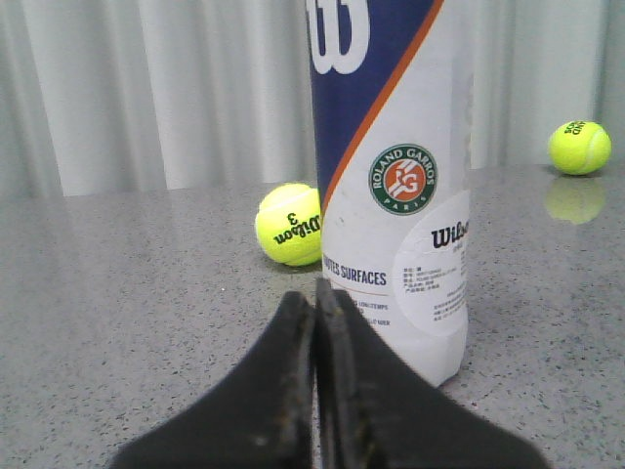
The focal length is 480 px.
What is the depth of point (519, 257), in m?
0.386
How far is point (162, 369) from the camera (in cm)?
27.9
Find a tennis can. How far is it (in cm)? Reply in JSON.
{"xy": [392, 63], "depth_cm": 18.2}
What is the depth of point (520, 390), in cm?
24.1
